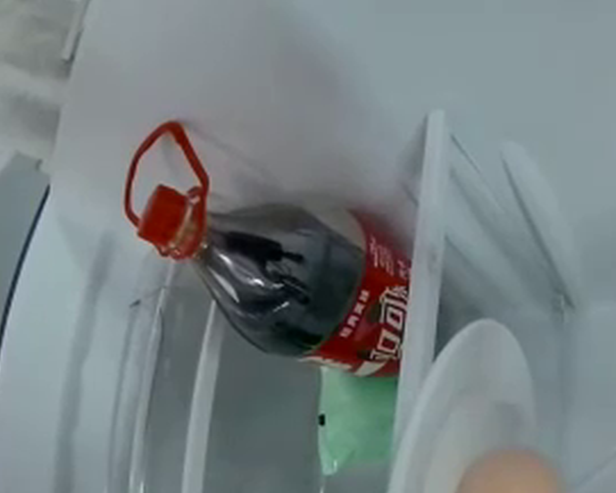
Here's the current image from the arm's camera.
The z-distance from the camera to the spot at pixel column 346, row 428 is 24 cm.
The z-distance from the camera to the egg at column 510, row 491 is 9 cm.
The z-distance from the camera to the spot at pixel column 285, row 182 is 23 cm.
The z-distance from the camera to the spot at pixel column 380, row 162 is 19 cm.
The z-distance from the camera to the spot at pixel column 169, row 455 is 24 cm.
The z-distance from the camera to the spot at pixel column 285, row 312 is 19 cm.
